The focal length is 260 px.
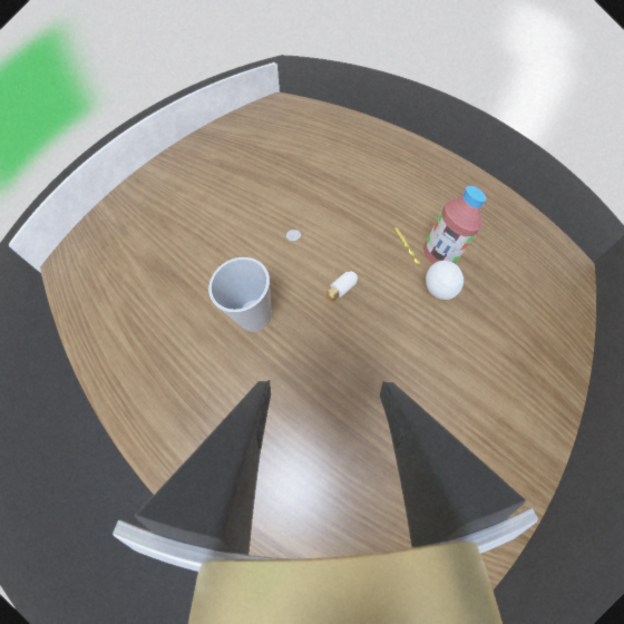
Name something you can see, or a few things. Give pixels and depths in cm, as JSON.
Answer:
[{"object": "cup", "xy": [242, 291], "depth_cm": 33.4}, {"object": "plug", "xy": [341, 285], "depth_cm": 34.7}, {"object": "coin", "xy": [293, 235], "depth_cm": 40.7}, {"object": "bottle", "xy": [455, 226], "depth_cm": 30.5}, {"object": "ball", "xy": [445, 280], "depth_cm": 31.8}]

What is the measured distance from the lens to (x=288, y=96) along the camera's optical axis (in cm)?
67.8

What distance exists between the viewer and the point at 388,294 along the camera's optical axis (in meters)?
0.365

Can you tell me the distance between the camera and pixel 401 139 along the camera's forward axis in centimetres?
54.8

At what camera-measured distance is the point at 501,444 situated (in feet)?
0.887

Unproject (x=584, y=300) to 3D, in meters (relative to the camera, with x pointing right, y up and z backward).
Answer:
(0.620, 0.027, -0.362)

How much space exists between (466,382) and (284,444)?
0.839 ft

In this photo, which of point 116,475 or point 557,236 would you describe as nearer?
point 557,236

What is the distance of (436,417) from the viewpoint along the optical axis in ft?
0.965

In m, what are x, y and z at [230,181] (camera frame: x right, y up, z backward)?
(-0.169, 0.270, -0.475)

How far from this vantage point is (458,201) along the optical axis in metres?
0.292

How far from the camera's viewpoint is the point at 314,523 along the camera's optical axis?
0.244m

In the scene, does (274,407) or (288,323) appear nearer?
(274,407)

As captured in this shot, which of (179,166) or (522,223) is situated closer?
(522,223)

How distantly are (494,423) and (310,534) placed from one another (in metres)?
0.287

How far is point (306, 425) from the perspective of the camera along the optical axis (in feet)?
0.970

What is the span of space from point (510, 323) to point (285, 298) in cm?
36.7

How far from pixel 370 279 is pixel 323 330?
0.347 ft
